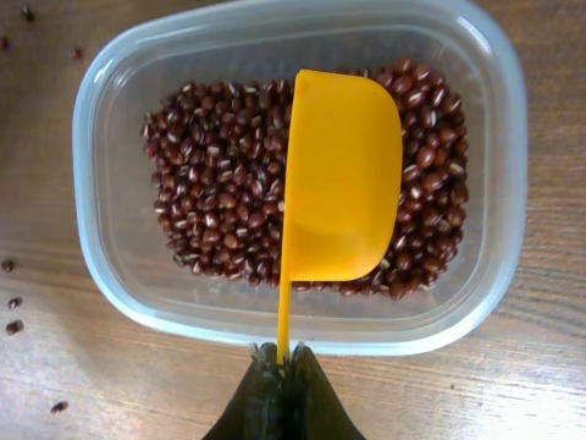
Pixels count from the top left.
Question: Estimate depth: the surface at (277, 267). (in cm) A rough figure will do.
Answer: Depth: 17 cm.

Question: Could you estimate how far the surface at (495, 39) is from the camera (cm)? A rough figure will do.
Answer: 11 cm or so.

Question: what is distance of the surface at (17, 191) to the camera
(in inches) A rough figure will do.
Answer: Looks like 10 in.

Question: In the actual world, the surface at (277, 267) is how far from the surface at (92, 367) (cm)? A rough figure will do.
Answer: Just about 17 cm.

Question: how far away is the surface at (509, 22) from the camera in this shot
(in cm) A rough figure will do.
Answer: The camera is 17 cm from the surface at (509, 22).

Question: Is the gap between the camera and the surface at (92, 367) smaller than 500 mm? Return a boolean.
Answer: true

